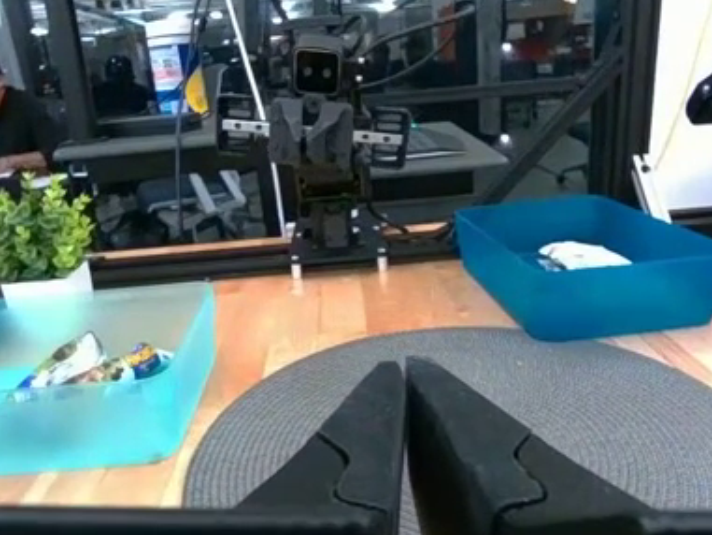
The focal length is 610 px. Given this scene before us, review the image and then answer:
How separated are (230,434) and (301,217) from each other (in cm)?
45.2

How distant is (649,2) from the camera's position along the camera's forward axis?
68.6 cm

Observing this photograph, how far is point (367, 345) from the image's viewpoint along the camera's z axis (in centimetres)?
55.7

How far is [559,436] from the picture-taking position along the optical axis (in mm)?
403

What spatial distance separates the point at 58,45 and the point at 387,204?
2.109 ft

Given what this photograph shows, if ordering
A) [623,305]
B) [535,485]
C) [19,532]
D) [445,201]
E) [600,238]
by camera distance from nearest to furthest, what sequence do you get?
[19,532], [535,485], [623,305], [600,238], [445,201]

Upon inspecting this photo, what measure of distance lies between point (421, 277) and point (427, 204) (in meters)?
0.380

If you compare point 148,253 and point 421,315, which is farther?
point 148,253

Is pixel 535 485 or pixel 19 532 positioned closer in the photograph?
pixel 19 532

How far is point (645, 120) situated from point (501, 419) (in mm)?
755

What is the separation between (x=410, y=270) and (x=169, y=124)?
62.3 centimetres

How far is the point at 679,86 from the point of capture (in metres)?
0.738

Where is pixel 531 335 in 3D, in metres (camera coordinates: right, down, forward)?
(0.157, 0.061, 0.544)

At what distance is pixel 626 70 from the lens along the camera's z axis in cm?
71.4

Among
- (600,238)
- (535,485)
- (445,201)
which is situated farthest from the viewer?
(445,201)

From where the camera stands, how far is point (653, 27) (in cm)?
69.5

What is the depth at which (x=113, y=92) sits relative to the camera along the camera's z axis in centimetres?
117.4

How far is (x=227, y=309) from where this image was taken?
2.201 ft

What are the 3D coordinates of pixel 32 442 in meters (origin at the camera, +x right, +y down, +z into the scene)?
(-0.220, 0.119, 0.400)

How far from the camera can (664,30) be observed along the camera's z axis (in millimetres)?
711

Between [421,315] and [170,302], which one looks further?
[421,315]

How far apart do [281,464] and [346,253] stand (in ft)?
1.305

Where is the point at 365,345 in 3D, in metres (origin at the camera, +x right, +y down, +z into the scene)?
(0.008, 0.072, 0.557)
